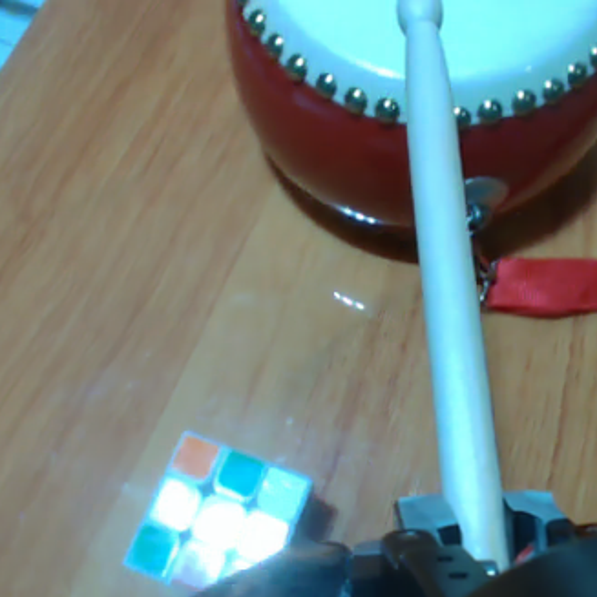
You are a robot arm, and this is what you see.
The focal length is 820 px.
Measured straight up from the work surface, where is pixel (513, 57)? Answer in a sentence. It's 12.3 cm up.
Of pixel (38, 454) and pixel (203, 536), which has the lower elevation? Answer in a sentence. Pixel (38, 454) is lower.
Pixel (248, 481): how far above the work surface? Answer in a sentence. It's 5.7 cm up.
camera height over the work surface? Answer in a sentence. The camera is at 37.1 cm.
